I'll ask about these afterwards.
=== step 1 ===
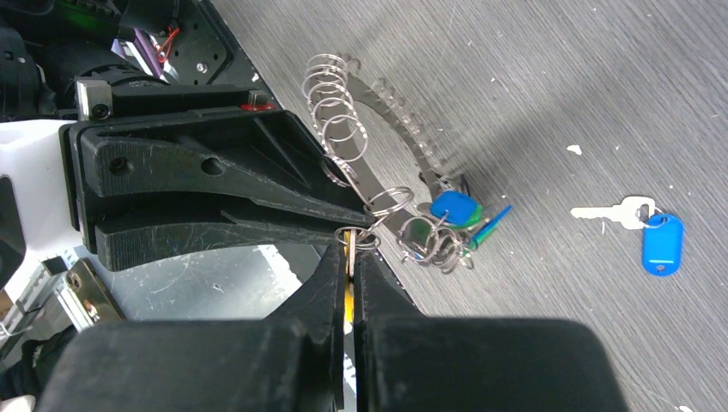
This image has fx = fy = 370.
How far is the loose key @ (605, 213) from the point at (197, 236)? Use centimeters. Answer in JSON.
{"result_cm": 29}
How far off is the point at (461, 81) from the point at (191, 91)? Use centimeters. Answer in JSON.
{"result_cm": 22}
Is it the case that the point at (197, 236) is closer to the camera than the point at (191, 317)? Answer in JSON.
{"result": true}
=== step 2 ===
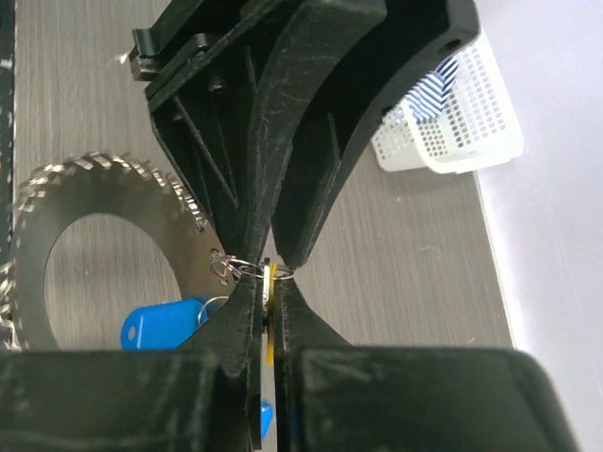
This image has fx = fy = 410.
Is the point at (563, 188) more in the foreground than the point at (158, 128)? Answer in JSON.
{"result": false}
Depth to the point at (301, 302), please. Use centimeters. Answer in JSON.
{"result_cm": 11}
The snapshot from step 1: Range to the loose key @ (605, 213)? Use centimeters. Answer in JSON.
{"result_cm": 28}
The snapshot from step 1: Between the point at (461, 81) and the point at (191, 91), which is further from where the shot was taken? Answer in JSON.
{"result": "point at (461, 81)"}
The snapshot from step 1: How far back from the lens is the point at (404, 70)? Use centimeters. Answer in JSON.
{"result_cm": 32}
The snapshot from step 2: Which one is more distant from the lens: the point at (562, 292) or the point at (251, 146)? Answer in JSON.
{"result": "point at (562, 292)"}
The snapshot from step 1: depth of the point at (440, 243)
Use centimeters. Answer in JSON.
{"result_cm": 19}
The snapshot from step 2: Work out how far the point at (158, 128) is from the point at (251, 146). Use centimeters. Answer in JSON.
{"result_cm": 5}
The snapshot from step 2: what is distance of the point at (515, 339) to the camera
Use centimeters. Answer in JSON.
{"result_cm": 71}
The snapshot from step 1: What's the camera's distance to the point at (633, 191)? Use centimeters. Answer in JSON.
{"result_cm": 27}
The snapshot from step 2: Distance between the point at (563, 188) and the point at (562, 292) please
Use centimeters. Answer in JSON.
{"result_cm": 17}
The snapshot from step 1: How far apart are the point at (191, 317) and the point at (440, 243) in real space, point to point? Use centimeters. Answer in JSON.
{"result_cm": 44}
